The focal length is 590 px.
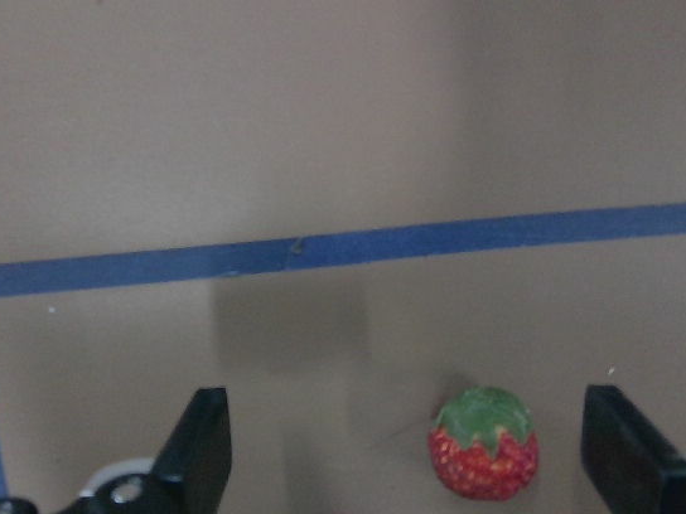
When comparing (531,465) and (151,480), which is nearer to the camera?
(151,480)

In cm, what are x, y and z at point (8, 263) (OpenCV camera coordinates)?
(-9.4, 0.2, 16.9)

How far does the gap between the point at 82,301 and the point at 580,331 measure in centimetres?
15.1

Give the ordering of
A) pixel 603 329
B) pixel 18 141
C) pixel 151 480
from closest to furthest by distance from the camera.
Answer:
pixel 151 480 < pixel 18 141 < pixel 603 329

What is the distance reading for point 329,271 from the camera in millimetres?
175

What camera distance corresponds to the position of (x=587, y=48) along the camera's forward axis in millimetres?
165

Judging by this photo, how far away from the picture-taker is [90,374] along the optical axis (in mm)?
177

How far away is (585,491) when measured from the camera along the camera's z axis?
0.643ft

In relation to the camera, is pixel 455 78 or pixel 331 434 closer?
pixel 455 78

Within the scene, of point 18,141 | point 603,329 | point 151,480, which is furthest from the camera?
point 603,329

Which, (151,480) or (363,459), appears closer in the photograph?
(151,480)

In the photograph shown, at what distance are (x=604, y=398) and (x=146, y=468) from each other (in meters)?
0.10

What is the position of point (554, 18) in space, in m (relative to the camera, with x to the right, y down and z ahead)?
(0.059, -0.067, 0.163)

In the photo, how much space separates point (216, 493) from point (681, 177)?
0.16 m

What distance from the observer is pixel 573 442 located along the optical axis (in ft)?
0.63

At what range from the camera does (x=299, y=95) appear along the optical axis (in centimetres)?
16.4

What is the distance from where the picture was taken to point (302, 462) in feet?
0.61

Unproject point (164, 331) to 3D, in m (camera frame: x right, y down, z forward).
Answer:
(-0.053, 0.022, 0.176)

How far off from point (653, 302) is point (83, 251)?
173 millimetres

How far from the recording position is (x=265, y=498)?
189 mm

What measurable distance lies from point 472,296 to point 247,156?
0.257 ft

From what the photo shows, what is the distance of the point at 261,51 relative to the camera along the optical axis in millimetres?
161

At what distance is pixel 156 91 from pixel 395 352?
10.2 centimetres
